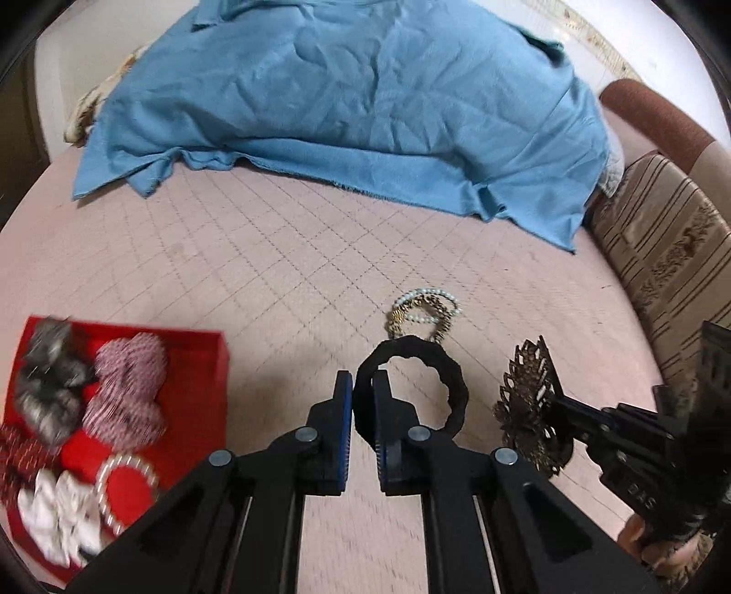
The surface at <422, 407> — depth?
Around 220 mm

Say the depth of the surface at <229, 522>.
Around 47 mm

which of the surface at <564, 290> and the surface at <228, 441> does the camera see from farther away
The surface at <564, 290>

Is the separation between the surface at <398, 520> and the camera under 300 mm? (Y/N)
Y

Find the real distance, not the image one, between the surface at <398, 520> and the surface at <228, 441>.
Around 137 mm

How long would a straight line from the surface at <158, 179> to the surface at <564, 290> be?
Around 627 mm

